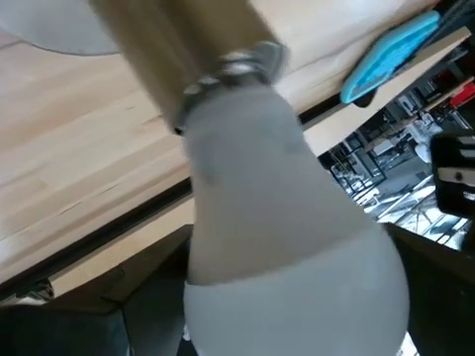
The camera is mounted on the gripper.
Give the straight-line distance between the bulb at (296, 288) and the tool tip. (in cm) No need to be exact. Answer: It measures 4 cm.
